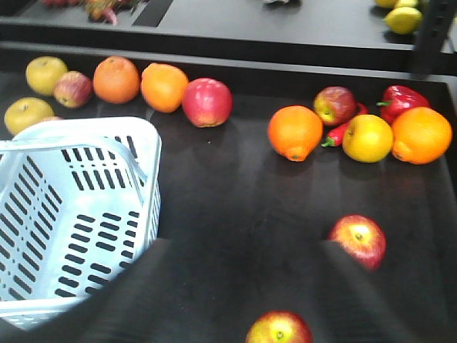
Camera-to-dark red apple at (x=360, y=237) range? Roughly is fine. Answer: approx. 50 cm
